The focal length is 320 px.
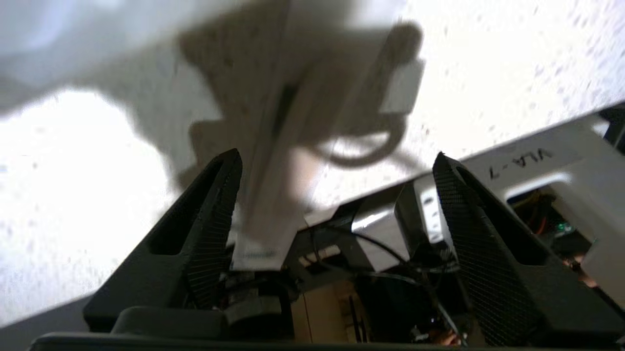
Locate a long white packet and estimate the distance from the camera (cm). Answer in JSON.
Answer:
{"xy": [265, 214], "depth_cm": 19.5}

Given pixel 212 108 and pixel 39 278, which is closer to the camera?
pixel 212 108

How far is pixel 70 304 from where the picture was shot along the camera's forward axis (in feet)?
0.741

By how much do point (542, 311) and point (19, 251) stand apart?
23.5 cm

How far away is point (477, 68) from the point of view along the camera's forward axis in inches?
5.93

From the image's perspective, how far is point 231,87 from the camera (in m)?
0.136

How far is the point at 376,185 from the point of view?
0.648 ft

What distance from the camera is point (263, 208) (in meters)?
0.191

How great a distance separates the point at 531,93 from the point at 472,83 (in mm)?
42

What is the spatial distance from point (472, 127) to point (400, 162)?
0.148 ft

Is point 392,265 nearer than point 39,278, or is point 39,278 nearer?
point 39,278

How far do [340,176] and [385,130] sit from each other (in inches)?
1.48

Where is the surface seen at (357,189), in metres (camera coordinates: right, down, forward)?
(0.027, 0.006, 0.196)

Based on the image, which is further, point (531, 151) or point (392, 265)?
point (392, 265)

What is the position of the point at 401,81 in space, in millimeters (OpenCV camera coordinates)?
(41, -46, 147)

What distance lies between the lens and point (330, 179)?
18.5 centimetres

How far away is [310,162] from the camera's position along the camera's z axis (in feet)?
0.565

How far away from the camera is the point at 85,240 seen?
0.177 metres
